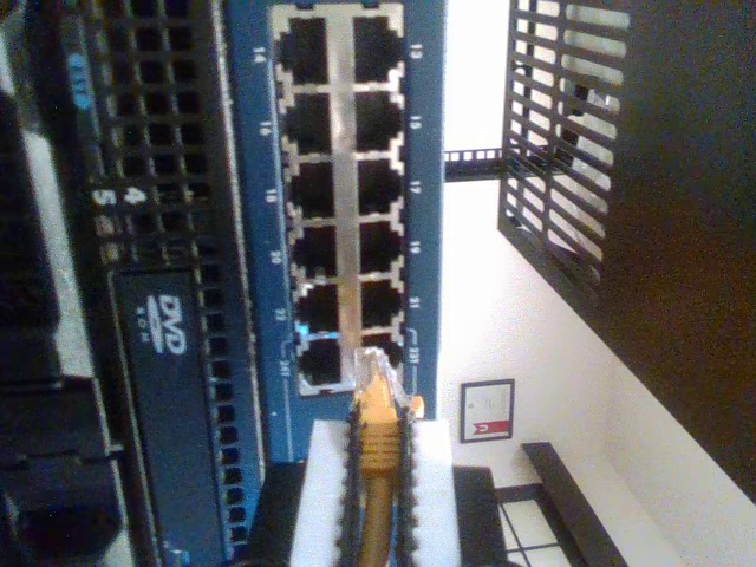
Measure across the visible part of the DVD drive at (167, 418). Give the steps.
Real size ≈ 1.5 cm
Edges: (138, 423), (208, 413)
Size in the image = sqrt((208 - 138)^2 + (423 - 413)^2) = 71 px
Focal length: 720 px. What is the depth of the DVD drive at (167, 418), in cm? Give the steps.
Distance from the camera = focal length * real size / size in the image = 720 * 1.5 / 71 = 15.2 cm
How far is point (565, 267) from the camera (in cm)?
50.3
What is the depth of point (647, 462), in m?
3.83
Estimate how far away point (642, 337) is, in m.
0.40
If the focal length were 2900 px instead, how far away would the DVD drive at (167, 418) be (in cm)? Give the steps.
Distance from the camera = focal length * real size / size in the image = 2900 * 1.5 / 71 = 61.3 cm
